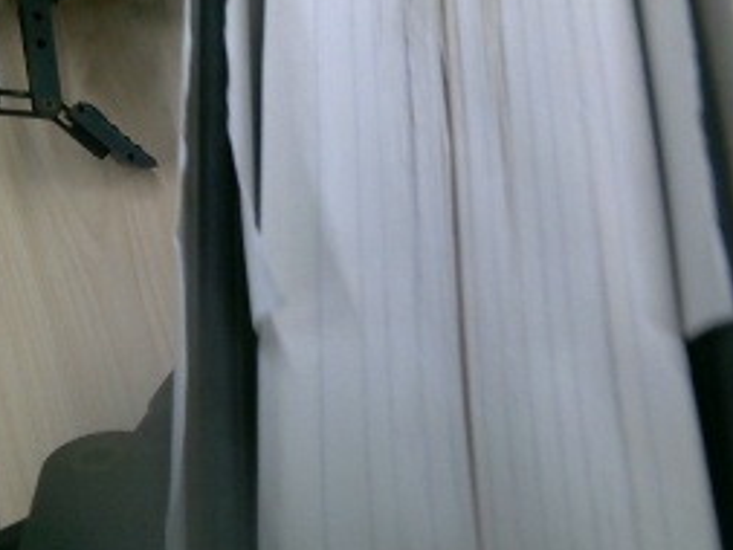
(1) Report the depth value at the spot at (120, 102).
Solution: 31.1 cm, roughly.
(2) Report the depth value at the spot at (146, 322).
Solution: 27.4 cm, roughly.
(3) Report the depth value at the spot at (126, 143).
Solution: 27.3 cm, roughly.
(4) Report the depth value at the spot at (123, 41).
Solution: 32.2 cm, roughly.
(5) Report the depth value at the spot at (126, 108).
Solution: 30.9 cm, roughly.
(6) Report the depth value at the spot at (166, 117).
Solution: 30.6 cm, roughly.
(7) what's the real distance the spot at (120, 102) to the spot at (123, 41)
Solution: I'd say 3.5 cm.
